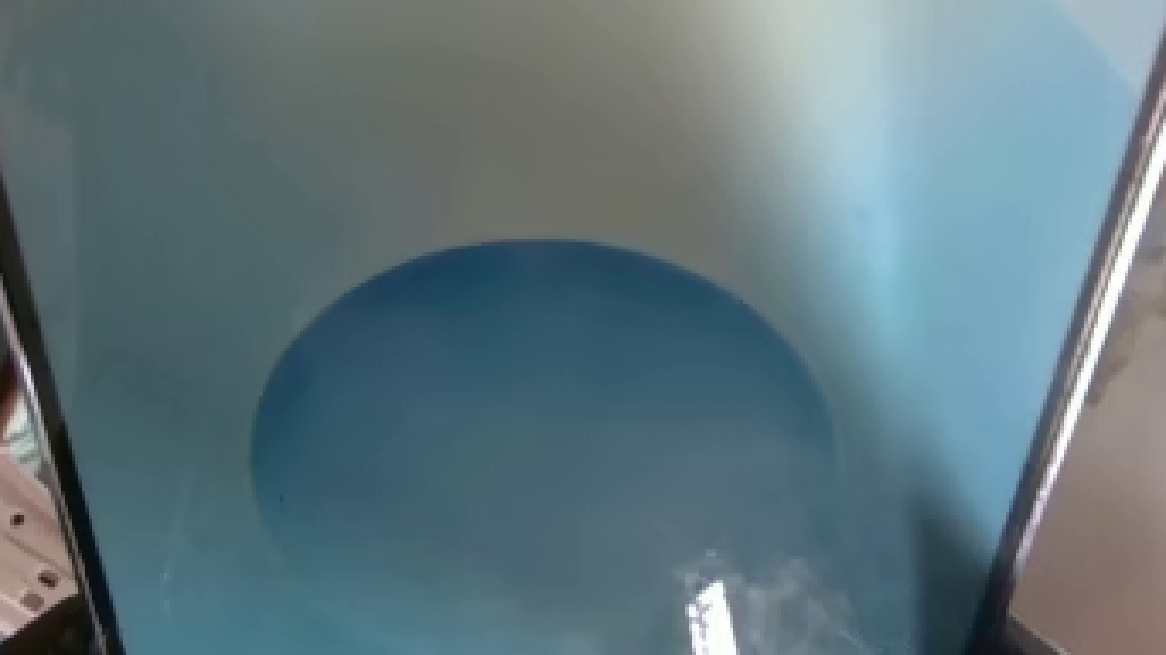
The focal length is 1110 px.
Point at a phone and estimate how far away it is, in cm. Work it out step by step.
Pixel: (560, 121)
Edge pixels: (11, 318), (1106, 318)
Span in the image = 1106 - 11 = 1095 px
Real span: about 7.5 cm
Depth = focal length * real span / span in the image = 1110 * 7.5 / 1095 = 7.6 cm
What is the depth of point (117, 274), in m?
0.08
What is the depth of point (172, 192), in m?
0.07
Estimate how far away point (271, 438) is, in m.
0.08
